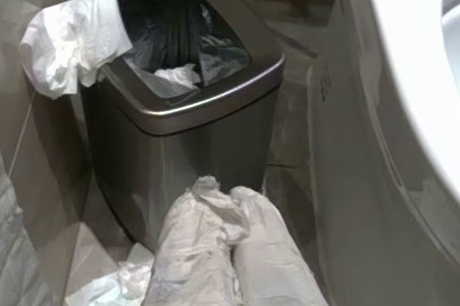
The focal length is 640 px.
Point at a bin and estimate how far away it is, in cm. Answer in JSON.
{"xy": [173, 133], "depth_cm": 64.5}
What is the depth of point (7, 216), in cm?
33.1
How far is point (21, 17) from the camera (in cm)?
59.2
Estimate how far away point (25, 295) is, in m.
0.373
